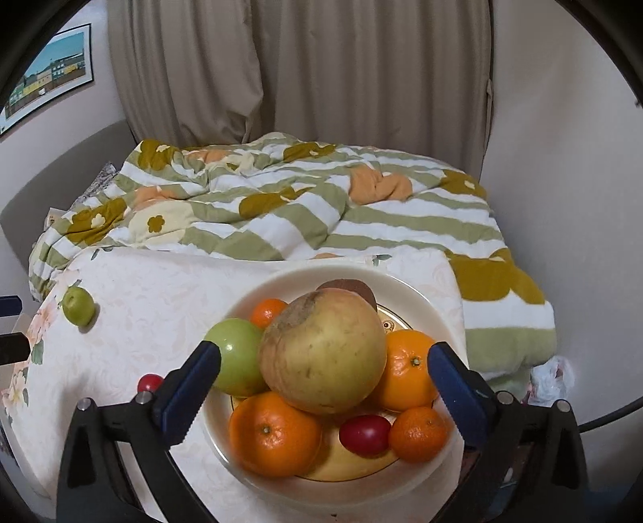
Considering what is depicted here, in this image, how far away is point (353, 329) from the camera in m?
0.109

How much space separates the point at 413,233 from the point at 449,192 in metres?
0.298

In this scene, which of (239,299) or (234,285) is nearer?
(239,299)

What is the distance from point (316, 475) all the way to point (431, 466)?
0.076m

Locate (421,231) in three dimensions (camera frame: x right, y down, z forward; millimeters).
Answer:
(258, -112, 598)

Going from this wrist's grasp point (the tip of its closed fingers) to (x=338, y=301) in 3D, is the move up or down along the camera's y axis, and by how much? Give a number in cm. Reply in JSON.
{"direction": "up", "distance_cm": 2.3}

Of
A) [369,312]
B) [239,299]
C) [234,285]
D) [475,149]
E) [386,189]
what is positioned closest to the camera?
[369,312]

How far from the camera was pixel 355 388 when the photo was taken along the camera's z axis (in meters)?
0.106

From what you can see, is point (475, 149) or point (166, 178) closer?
point (166, 178)

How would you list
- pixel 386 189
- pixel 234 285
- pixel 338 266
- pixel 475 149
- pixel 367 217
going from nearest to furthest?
pixel 338 266, pixel 234 285, pixel 367 217, pixel 386 189, pixel 475 149

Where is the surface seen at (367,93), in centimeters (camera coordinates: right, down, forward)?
(21.8, -87.6, 94.2)

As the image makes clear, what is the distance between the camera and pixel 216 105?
1.002m

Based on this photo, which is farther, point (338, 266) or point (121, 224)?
point (121, 224)

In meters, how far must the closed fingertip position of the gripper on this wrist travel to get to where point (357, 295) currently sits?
0.031

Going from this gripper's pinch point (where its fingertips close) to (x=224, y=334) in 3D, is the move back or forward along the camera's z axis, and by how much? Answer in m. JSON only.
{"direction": "forward", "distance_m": 0.019}

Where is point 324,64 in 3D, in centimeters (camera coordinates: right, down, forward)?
(1.1, -102.1, 87.3)

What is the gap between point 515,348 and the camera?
29.6cm

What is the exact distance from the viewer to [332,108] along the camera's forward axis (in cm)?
105.1

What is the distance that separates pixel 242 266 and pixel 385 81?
114.8 centimetres

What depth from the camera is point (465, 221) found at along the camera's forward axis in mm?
602

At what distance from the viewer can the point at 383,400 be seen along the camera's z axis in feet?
0.456

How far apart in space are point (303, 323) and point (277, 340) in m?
0.016

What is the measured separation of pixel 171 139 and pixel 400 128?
134.7 cm

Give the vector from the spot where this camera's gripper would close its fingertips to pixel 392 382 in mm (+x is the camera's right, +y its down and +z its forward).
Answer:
(42, 29, 7)

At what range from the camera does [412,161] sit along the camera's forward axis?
3.041ft

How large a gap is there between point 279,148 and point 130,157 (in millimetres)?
761

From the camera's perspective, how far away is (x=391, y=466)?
0.409 feet
